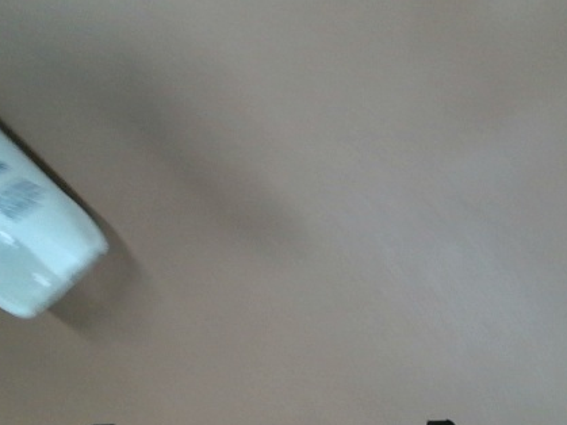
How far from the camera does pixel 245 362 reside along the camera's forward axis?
0.379 meters

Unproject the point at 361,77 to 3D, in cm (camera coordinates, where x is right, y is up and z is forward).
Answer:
(5.3, 9.0, 35.3)

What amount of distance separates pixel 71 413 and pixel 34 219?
0.524 feet

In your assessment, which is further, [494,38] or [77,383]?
[77,383]

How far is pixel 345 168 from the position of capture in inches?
14.20

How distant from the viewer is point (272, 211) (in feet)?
1.198

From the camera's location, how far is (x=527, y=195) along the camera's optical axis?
360 mm

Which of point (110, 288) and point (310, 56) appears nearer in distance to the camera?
point (310, 56)

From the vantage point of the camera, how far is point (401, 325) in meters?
0.374

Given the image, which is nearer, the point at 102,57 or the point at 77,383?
the point at 102,57

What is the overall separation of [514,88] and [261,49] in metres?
0.172

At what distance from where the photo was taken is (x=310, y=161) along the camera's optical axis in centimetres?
36.0

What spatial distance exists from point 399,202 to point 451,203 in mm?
36

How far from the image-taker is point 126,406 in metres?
0.385

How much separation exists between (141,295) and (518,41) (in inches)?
12.30

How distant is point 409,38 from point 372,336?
0.208 m

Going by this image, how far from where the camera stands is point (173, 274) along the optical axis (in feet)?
1.220

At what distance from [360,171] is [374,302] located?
94 millimetres

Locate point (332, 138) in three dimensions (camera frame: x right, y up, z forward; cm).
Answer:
(3.3, 5.0, 35.8)

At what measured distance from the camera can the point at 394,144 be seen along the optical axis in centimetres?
35.8

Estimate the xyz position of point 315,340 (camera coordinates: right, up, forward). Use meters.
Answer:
(0.024, -0.093, 0.376)
